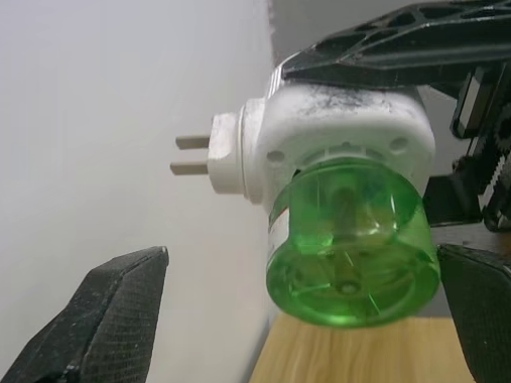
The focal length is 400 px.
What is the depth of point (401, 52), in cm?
9.5
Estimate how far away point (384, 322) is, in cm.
10.4
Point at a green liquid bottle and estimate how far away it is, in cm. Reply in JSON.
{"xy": [353, 263], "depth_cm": 9.4}
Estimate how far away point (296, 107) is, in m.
0.10
